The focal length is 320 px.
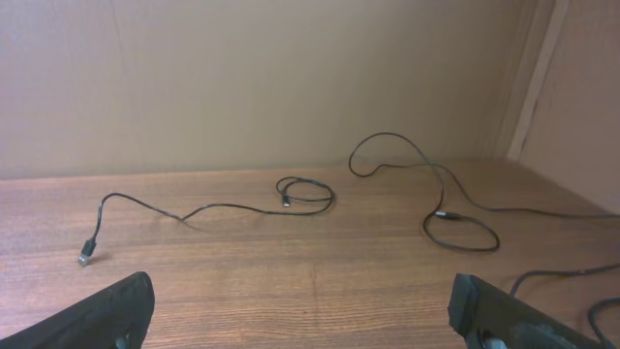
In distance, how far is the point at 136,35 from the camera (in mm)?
518

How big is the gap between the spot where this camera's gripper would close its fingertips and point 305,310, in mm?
246

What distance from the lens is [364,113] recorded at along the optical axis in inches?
24.54

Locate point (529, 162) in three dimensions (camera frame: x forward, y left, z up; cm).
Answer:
(65.4, -46.7, 2.4)

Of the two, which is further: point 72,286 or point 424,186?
point 424,186

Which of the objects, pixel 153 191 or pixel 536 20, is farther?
pixel 536 20

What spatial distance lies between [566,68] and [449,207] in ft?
1.161

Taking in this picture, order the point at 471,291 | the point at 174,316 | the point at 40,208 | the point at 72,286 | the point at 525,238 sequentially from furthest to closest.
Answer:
1. the point at 40,208
2. the point at 525,238
3. the point at 72,286
4. the point at 174,316
5. the point at 471,291

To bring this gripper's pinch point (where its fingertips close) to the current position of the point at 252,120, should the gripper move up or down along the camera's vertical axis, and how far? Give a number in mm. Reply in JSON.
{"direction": "up", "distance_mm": 137}

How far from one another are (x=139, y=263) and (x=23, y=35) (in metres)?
0.431

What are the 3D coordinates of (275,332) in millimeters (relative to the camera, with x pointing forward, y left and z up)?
(296, 30, -149)

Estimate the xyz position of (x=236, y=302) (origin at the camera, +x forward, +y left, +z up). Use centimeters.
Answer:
(32.7, 7.3, -13.5)

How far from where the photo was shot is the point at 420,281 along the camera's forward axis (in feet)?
1.165

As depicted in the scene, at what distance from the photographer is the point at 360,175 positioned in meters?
0.608

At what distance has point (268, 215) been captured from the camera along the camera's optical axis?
0.478m

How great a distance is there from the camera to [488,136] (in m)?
0.678

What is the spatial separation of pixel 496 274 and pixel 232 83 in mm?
499

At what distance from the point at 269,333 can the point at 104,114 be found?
502 mm

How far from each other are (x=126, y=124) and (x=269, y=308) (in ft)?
1.490

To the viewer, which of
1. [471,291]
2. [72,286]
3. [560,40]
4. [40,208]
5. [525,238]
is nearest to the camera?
[471,291]

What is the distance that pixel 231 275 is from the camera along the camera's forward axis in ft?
1.192

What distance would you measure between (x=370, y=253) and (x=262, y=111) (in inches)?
13.35

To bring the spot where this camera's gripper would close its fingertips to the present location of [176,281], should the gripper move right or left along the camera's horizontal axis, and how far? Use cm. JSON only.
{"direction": "left", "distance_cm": 14.7}

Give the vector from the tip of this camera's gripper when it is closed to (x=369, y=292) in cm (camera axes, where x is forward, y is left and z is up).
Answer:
(24.6, -6.8, -9.4)

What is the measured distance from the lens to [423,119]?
644 millimetres

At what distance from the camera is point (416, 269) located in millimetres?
373
